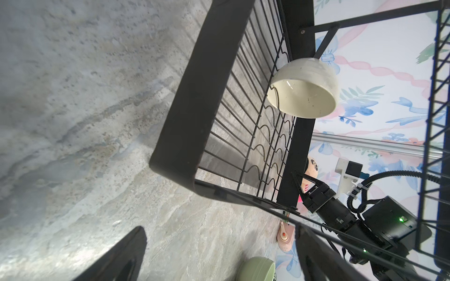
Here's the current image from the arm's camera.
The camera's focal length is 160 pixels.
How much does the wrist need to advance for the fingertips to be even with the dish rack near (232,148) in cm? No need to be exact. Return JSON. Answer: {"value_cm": 15}
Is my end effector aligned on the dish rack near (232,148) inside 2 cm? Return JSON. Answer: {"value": false}
